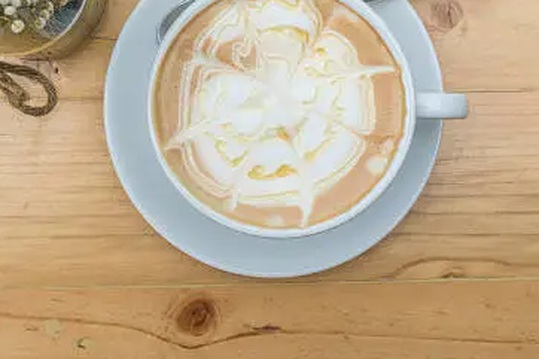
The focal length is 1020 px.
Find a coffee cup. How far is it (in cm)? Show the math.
Location: (285, 105)
Edge pixels: (148, 99), (466, 113)
Apparent span = sqrt((466 - 148)^2 + (113 - 99)^2) = 318 px
Physical span ≈ 13.7 cm
Distance = focal length * physical span / apparent span = 1020 * 13.7 / 318 = 43.9 cm
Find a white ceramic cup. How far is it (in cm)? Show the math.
Location: (413, 99)
Edge pixels: (154, 75), (463, 116)
Apparent span = sqrt((463 - 154)^2 + (116 - 75)^2) = 312 px
Physical span ≈ 13.2 cm
Distance = focal length * physical span / apparent span = 1020 * 13.2 / 312 = 43.2 cm
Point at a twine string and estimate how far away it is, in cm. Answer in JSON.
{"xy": [17, 88], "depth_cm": 48.1}
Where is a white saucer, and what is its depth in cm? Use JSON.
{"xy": [140, 139], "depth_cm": 47.3}
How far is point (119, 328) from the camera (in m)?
0.496
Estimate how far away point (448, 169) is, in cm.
49.7
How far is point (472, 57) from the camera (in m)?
0.501
